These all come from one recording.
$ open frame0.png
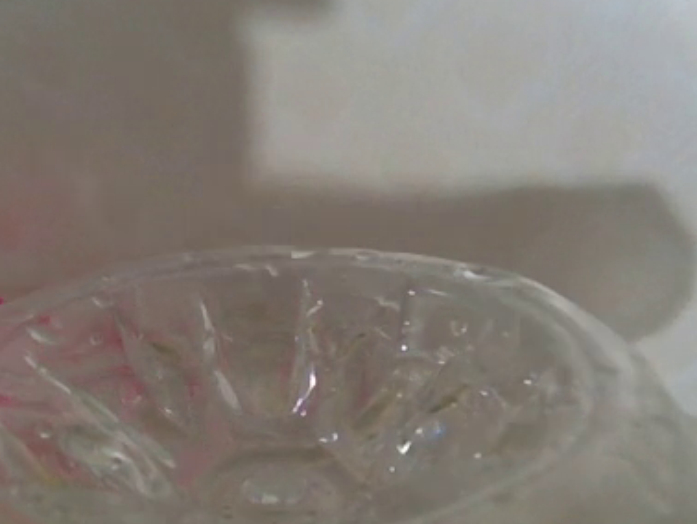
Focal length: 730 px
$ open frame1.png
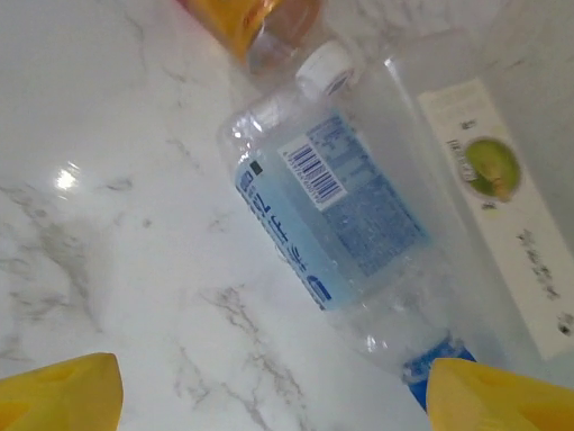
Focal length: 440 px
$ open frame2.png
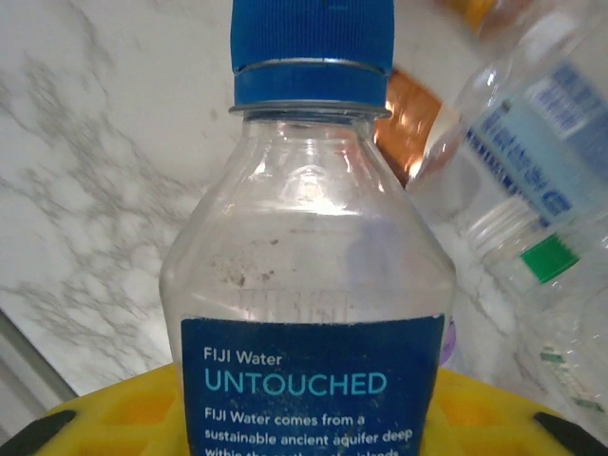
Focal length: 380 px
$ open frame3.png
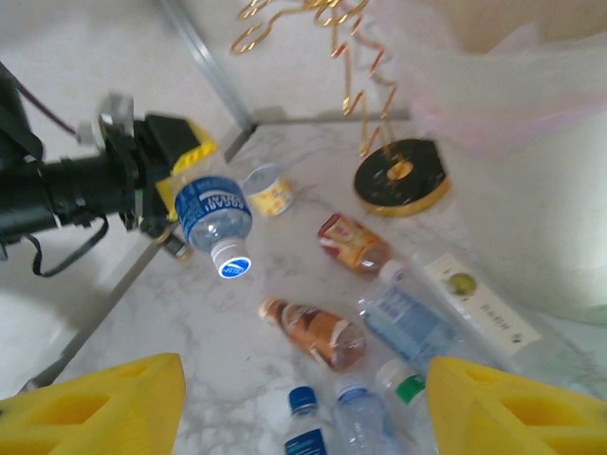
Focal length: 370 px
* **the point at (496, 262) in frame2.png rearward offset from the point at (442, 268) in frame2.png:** 14.5 cm.
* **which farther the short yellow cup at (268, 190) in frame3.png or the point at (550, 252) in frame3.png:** The short yellow cup at (268, 190) in frame3.png.
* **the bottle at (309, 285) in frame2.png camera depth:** 5.6 cm.
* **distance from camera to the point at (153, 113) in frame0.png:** 27.7 cm.
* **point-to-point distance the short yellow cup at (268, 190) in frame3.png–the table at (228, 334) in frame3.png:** 24.3 cm.
